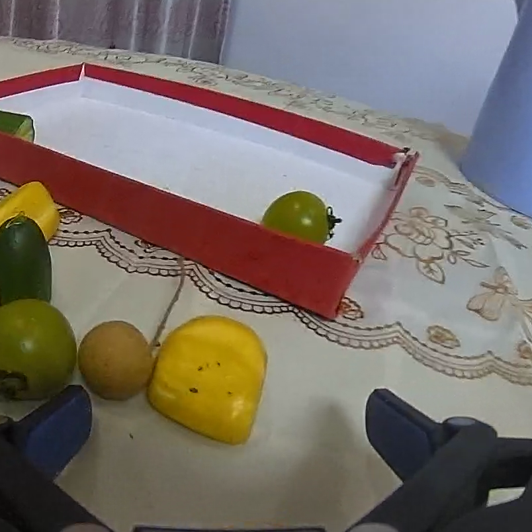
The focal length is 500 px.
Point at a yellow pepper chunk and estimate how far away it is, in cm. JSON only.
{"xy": [208, 377], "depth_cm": 16.2}
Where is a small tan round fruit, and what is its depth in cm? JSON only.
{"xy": [115, 361], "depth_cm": 15.7}
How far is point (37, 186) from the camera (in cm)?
23.2
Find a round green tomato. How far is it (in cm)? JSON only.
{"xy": [298, 216], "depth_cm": 24.6}
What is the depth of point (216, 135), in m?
0.401
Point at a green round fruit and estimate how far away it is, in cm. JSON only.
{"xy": [25, 349], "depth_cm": 14.4}
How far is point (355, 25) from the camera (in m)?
1.095
